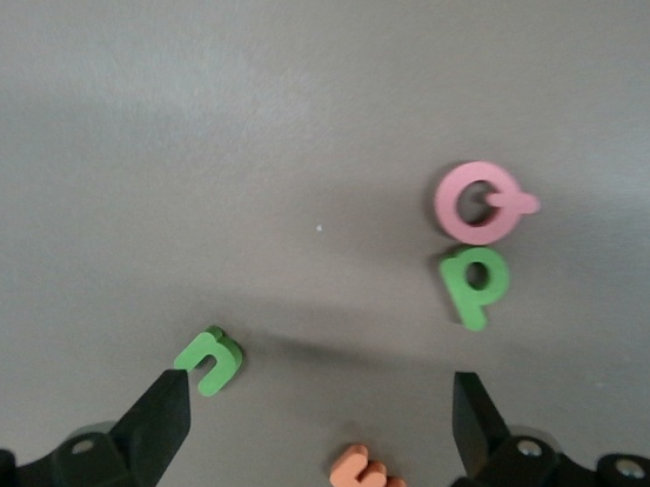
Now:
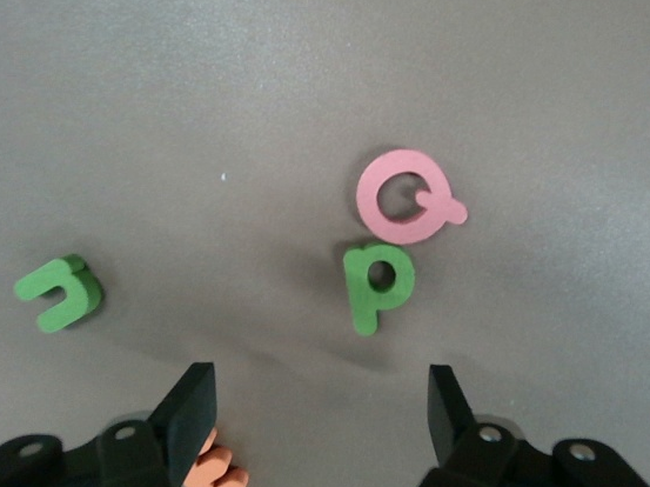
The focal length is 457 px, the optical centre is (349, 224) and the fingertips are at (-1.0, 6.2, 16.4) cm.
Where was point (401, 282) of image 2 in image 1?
[496, 277]
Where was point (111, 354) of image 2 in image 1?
[262, 403]
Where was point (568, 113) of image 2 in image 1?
[600, 91]
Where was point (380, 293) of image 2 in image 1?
[480, 290]
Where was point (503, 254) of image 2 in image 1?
[579, 228]
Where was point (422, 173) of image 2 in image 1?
[489, 178]
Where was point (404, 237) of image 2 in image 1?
[488, 236]
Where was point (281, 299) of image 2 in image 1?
[393, 318]
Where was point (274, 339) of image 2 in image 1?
[396, 354]
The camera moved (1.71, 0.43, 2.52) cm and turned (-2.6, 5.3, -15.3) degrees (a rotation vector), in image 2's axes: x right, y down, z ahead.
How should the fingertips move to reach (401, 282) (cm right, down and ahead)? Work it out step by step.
Match in image 1: (496, 277)
Lens distortion: small
With the camera's turn undone = (496, 277) rotated by (2.6, -5.3, 15.3) degrees = (435, 286)
Disparity in x = 435 - 401 = 34 px
Pixels from centre = 435 - 349 = 86 px
Depth = (focal length × move right - pixels from centre × move ahead) / disparity = (457 × 1.71 - 86 × 2.52) / 34 = (781.47 - 216.72) / 34 = 564.75 / 34 = 16.6 cm
Right of the camera = (x - centre x) × depth / focal length = (401 - 349) × 16.6 / 457 = 1.9 cm
Down from the camera = (y - centre y) × depth / focal length = (282 - 224) × 16.6 / 457 = 2.1 cm
From the fingertips = (right, down, depth) - fingertips = (1.9, 2.1, 16.6) - (-1.0, 6.2, 16.4) = (2.9, -4.1, 0.2) cm
Between the fingers? no
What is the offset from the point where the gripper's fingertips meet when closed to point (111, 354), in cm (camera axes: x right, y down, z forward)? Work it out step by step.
Match in image 1: (262, 403)
Lens distortion: small
With the camera's turn undone = (262, 403) rotated by (2.6, -5.3, 15.3) degrees = (177, 349)
Disparity in x = 177 - 111 = 66 px
Pixels from centre = 177 - 349 = -172 px
Depth = (focal length × move right - pixels from centre × move ahead) / disparity = (457 × 1.71 - (-172) × 2.52) / 66 = (781.47 - (-433.44)) / 66 = 1214.91 / 66 = 18.4 cm
Right of the camera = (x - centre x) × depth / focal length = (111 - 349) × 18.4 / 457 = -9.6 cm
Down from the camera = (y - centre y) × depth / focal length = (354 - 224) × 18.4 / 457 = 5.2 cm
From the fingertips = (right, down, depth) - fingertips = (-9.6, 5.2, 18.4) - (-1.0, 6.2, 16.4) = (-8.6, -1.0, 2.0) cm
Between the fingers? no
